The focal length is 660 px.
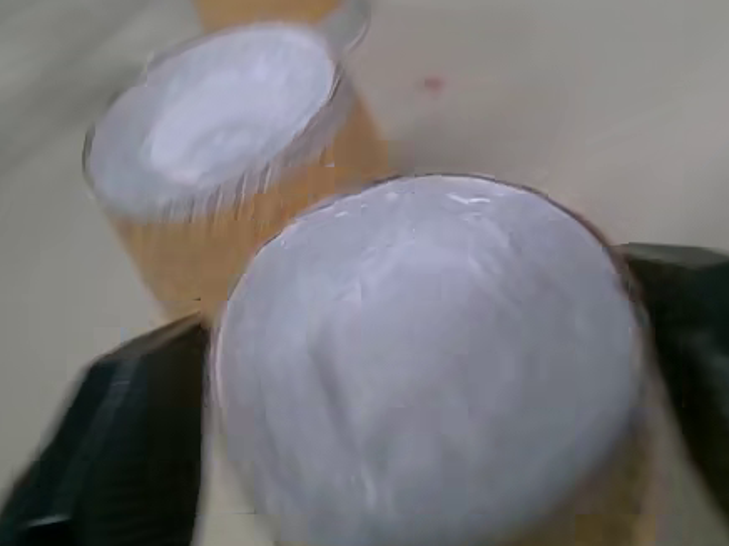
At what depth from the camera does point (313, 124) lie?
4.79 inches

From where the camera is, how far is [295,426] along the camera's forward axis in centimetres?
7.6

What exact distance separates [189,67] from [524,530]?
4.48 inches

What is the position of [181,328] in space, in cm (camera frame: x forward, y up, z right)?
(9.8, -0.8, -2.7)

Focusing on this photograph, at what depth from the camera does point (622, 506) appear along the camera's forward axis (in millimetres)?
77

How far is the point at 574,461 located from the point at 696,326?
2.2 cm

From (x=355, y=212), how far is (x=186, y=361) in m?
0.03

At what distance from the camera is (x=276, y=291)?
8.8 cm

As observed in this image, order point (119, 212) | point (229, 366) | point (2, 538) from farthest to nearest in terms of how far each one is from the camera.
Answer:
point (119, 212) → point (229, 366) → point (2, 538)

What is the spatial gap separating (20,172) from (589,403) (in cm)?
26.5

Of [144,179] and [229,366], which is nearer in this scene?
[229,366]

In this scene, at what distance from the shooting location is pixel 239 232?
122 mm

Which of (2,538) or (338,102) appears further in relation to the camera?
(338,102)

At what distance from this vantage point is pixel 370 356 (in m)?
0.08

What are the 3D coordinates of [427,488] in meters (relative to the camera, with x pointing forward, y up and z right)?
(0.069, -0.022, 0.006)

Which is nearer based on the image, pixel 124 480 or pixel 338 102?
pixel 124 480

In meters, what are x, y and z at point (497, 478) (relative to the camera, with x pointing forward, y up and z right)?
(0.068, -0.021, 0.014)

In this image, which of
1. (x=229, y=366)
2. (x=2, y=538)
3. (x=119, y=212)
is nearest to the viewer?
(x=2, y=538)

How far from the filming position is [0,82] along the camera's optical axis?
1.064 feet

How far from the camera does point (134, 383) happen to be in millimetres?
77

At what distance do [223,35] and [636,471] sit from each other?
119mm

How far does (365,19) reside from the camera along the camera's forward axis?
0.28 m
